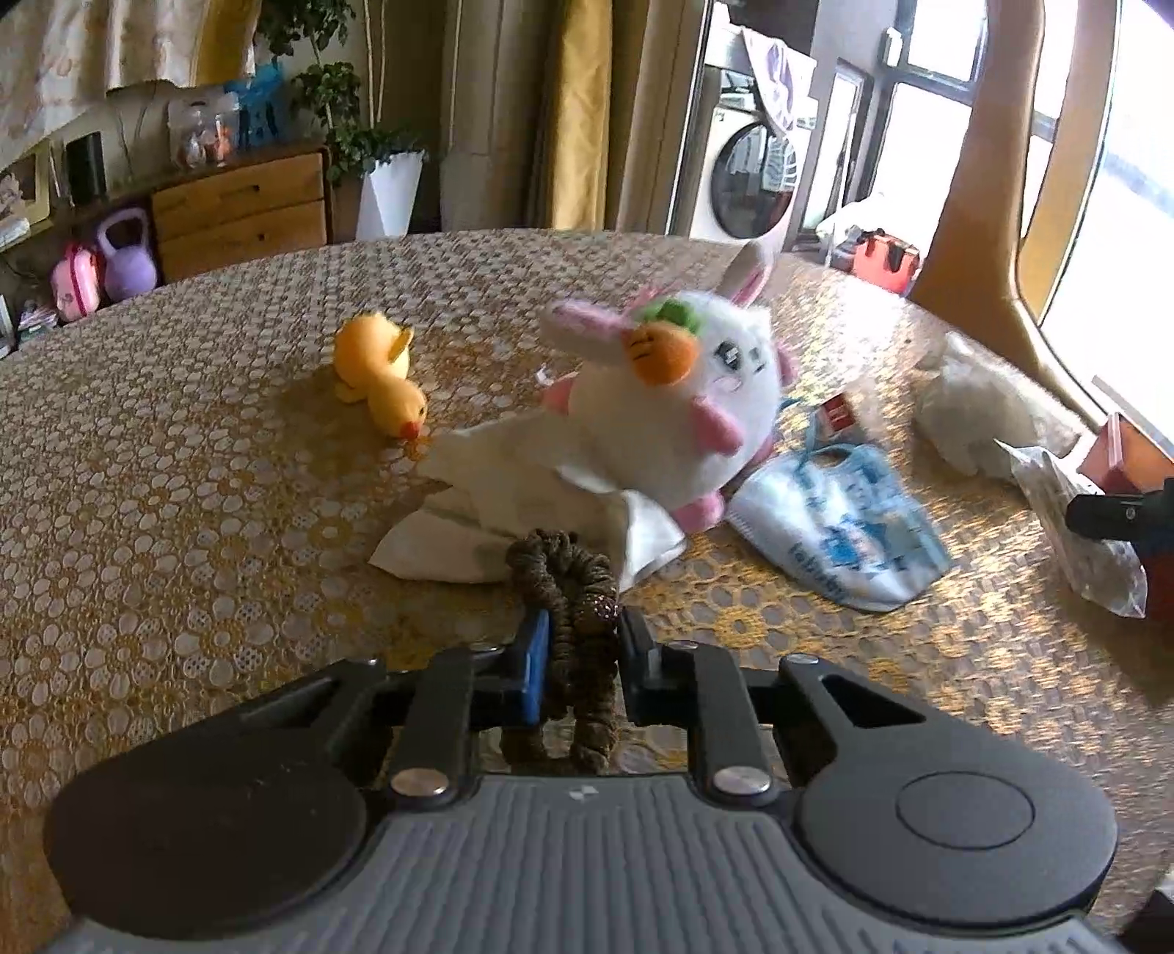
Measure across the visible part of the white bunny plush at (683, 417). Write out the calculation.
Physical size ≈ 9.3 cm
Edge pixels: (647, 302), (716, 522)
Size in pixels = sqrt((716 - 647)^2 + (522 - 302)^2) = 231 px
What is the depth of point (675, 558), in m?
0.227
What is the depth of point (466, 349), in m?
0.338
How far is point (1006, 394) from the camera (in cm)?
29.3
